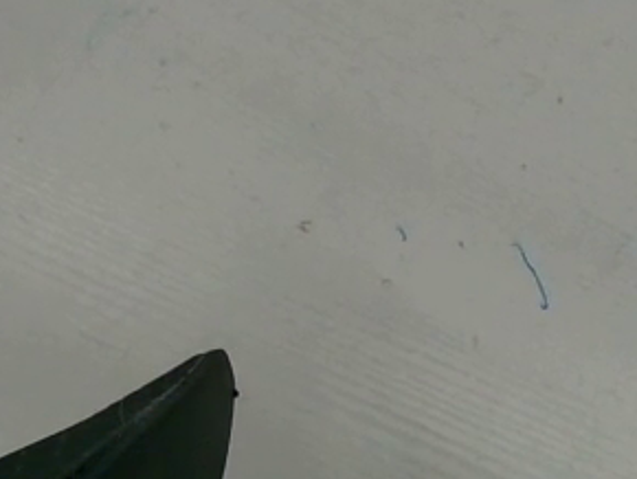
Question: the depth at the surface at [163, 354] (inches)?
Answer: 10.5 in.

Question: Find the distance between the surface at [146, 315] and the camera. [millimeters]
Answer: 271 mm.

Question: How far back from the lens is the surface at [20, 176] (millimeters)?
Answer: 288 mm.

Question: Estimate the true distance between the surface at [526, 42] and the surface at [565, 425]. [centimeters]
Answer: 13.7 cm.

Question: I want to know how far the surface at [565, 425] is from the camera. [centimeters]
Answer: 25.8 cm.

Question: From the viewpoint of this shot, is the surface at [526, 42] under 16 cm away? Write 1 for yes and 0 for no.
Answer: 0

